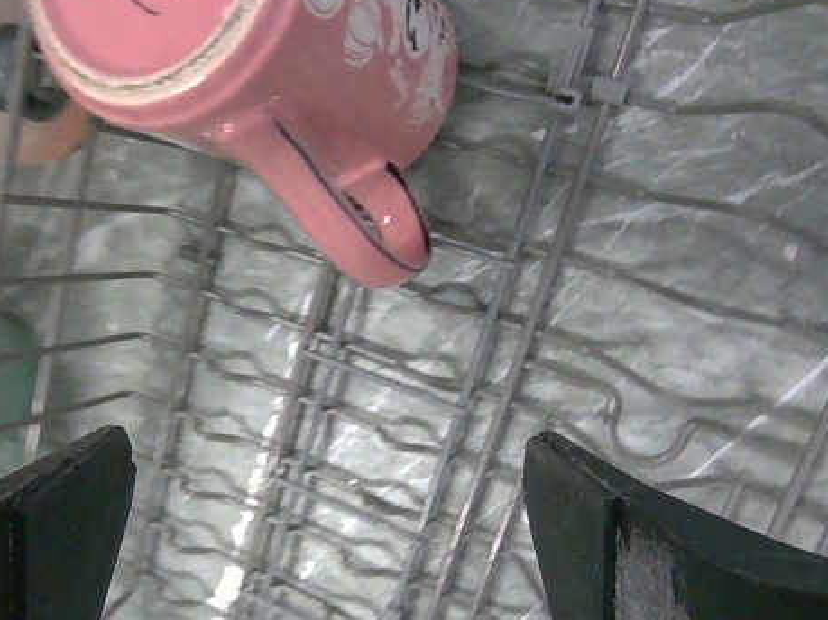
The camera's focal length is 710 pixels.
Compared with the salmon-pink cup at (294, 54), the dish rack at (668, 280) sits to the right in the photo.
toward the dish rack at (668, 280), the camera-relative depth direction for the salmon-pink cup: farther
The answer for where the salmon-pink cup is vertically in the image relative to the dish rack at (668, 280) is up.
